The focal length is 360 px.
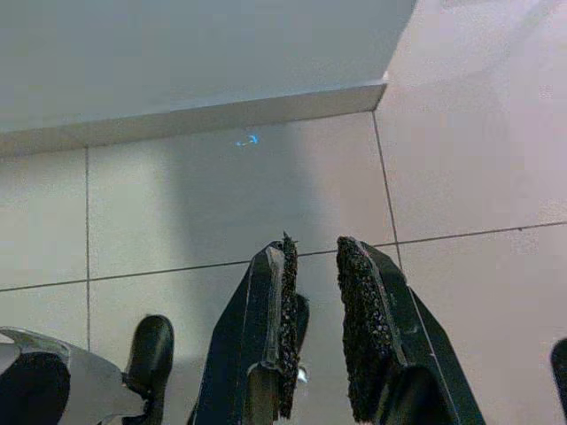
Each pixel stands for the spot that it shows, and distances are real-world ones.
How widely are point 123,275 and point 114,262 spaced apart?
0.03m

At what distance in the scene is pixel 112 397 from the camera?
0.42 metres

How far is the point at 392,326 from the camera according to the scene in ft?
0.23

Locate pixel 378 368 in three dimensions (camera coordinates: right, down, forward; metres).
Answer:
(0.019, 0.032, 0.070)

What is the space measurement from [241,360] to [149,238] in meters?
0.65

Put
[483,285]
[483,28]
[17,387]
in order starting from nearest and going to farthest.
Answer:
[17,387], [483,285], [483,28]

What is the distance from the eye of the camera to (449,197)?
2.202 feet

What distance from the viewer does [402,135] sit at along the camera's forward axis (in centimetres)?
69.7

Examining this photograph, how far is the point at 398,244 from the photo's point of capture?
2.151ft

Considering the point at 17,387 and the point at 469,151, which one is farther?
the point at 469,151

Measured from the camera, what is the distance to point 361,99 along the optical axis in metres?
0.67

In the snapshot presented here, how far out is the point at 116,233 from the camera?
675mm

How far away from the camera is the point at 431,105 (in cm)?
70.7

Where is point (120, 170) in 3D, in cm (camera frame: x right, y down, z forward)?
(-32.1, -7.2, 69.9)

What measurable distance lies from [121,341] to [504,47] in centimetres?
93.1

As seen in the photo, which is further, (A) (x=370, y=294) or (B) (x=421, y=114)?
(B) (x=421, y=114)

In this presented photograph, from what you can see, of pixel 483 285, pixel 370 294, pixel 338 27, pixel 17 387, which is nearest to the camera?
pixel 370 294

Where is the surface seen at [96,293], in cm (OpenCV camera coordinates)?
(-34.4, 15.8, 65.2)

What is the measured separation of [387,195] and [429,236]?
0.350 ft

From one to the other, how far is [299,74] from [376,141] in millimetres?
210

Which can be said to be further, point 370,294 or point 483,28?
point 483,28

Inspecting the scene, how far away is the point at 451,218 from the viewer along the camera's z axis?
663 mm

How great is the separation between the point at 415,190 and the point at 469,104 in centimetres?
21.1
